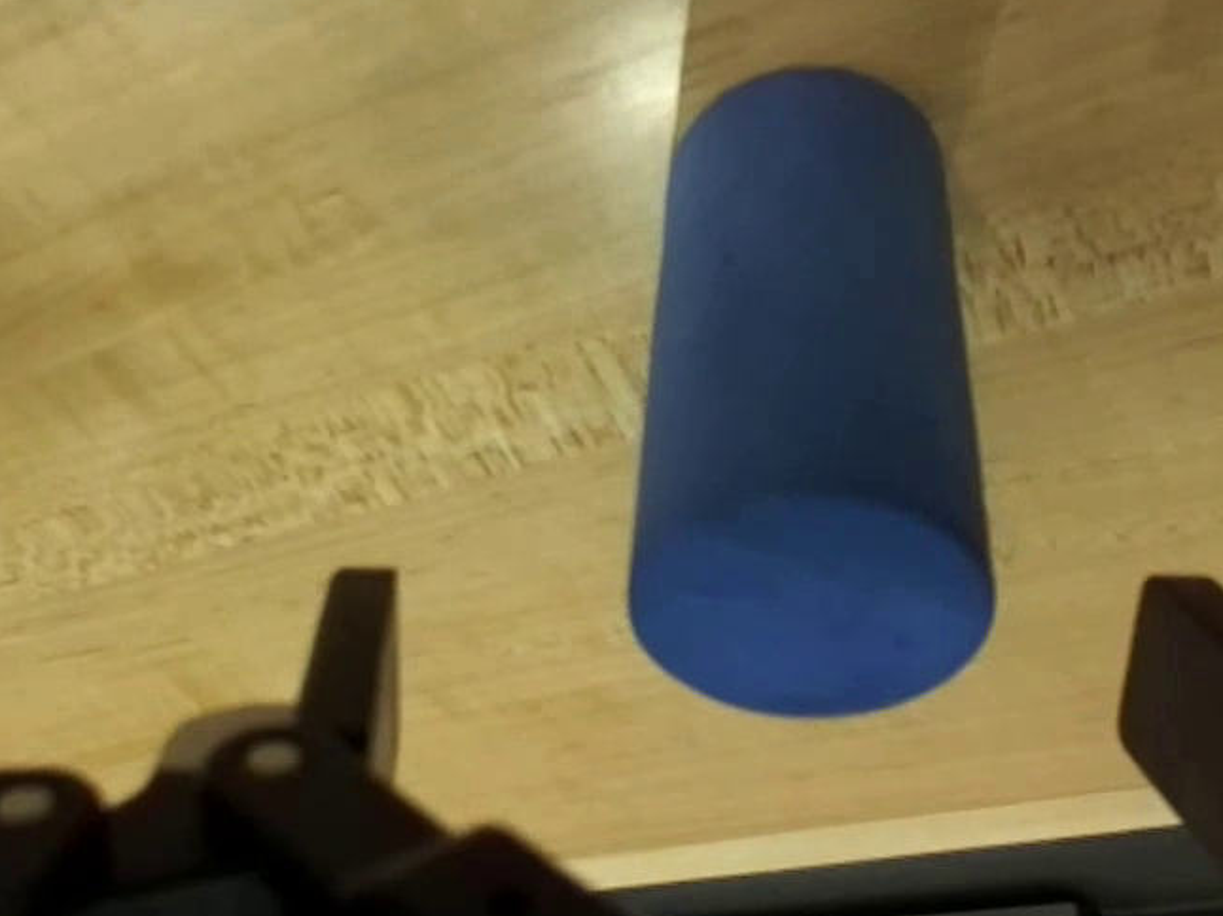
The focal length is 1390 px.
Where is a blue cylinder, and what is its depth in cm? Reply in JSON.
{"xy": [809, 557], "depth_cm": 13.3}
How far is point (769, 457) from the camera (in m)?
0.13
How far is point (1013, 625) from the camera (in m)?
0.25
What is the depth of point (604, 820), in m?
0.32
